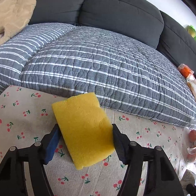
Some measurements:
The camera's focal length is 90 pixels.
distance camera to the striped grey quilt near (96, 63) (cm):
15.4
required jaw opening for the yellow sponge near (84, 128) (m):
0.057
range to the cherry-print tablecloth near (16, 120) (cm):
11.3
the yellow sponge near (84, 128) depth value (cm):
9.8
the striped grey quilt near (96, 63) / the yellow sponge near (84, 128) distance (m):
0.114
